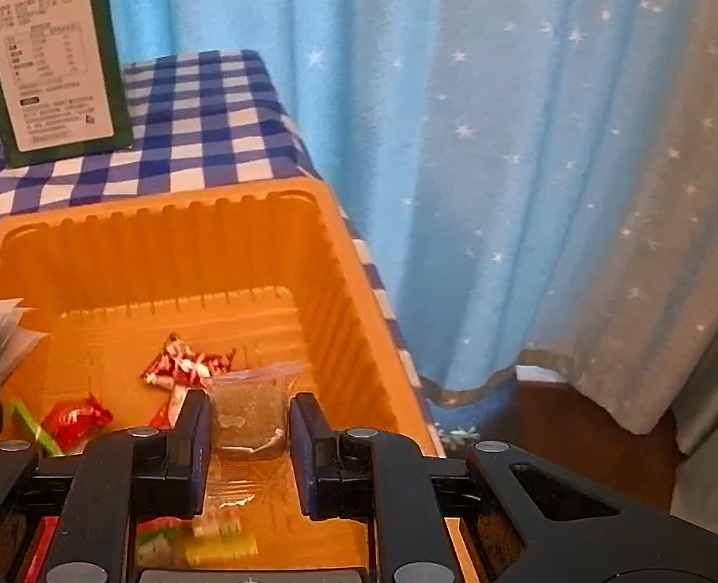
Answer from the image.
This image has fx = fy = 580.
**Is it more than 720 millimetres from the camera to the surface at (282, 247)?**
no

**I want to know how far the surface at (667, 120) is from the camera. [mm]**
It's about 857 millimetres away.

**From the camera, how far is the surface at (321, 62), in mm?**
That's 803 millimetres.

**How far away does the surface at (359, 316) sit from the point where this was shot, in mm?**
Approximately 280 millimetres.

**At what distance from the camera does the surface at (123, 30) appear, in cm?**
Roughly 71.1 centimetres.

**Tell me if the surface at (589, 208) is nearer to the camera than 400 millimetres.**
no

